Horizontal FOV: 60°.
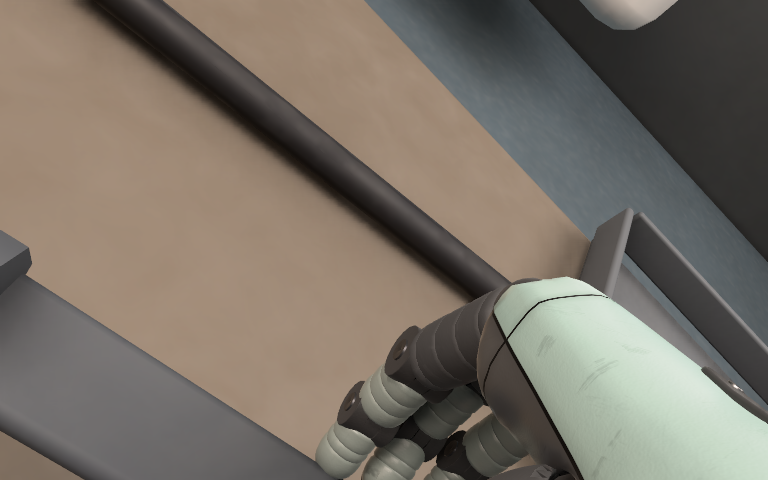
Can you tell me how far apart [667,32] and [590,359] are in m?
3.39

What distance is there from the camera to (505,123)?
2401mm

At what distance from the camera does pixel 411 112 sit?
508mm

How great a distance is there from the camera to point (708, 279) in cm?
280.8

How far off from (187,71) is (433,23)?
7.333 ft

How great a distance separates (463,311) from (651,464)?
0.257 feet

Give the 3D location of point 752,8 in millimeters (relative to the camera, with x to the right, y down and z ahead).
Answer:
(1615, -1015, 2899)

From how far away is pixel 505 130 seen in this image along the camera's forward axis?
93.36 inches

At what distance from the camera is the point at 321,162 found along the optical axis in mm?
387

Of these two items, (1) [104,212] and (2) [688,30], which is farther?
(2) [688,30]

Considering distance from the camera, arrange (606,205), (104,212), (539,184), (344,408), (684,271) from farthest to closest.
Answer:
(606,205)
(539,184)
(684,271)
(104,212)
(344,408)

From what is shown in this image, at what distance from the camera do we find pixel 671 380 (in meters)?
0.10

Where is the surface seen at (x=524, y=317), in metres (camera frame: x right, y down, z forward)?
(0.027, 0.015, 0.126)

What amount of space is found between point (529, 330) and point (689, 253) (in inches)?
117.94

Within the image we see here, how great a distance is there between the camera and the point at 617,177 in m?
2.78

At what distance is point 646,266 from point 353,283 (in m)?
0.31

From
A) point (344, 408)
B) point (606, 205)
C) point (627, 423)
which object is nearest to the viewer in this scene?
point (627, 423)

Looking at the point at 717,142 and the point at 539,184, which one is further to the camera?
the point at 717,142

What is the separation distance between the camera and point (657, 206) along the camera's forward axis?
2.89 m

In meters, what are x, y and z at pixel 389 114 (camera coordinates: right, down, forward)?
(0.004, -0.093, 0.488)

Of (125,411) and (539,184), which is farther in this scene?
(539,184)

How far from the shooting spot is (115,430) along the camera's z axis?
0.16 metres
